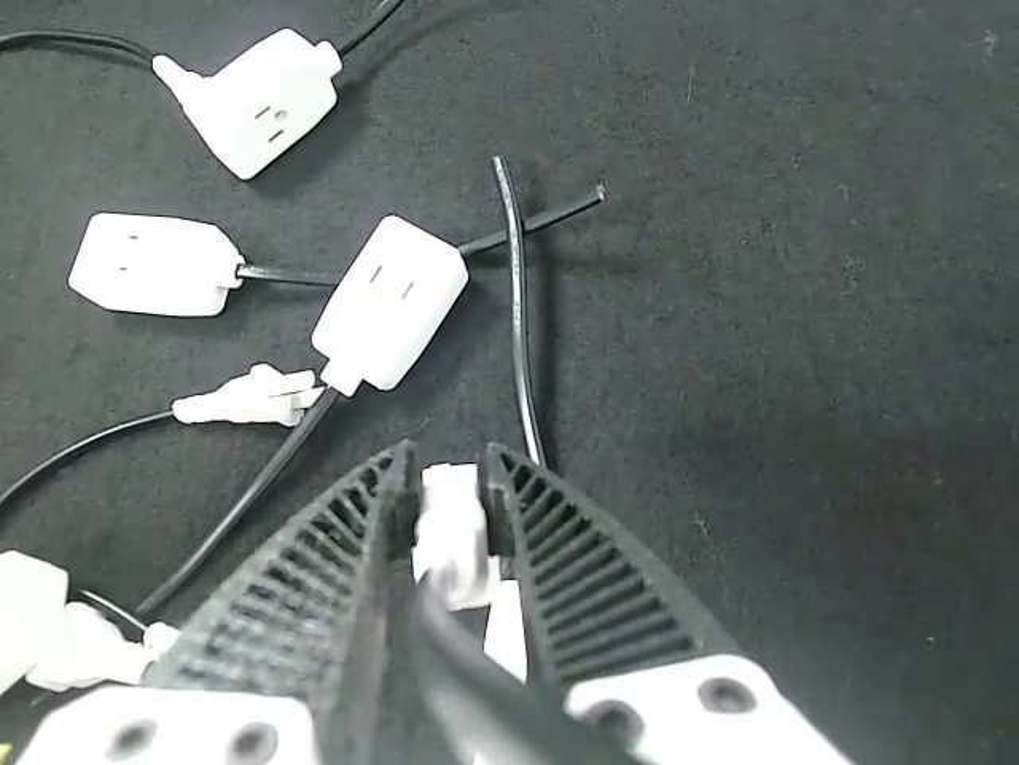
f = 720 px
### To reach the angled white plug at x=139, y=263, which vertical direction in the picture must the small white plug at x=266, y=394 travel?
up

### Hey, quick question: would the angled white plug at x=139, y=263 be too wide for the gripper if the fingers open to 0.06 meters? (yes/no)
no

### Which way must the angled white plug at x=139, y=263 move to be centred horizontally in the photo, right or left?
right

